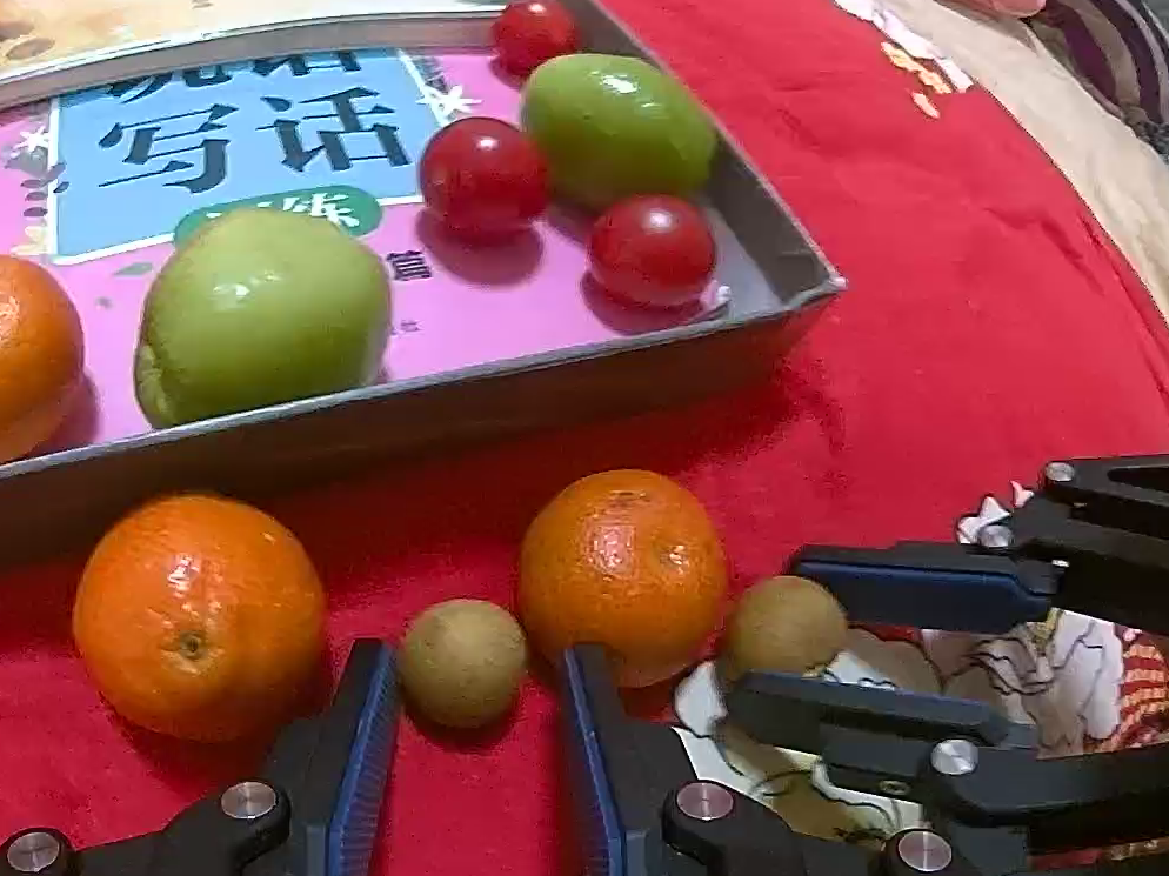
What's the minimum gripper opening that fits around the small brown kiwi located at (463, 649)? Approximately 2.1 cm
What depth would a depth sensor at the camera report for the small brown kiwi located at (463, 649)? Approximately 11.8 cm
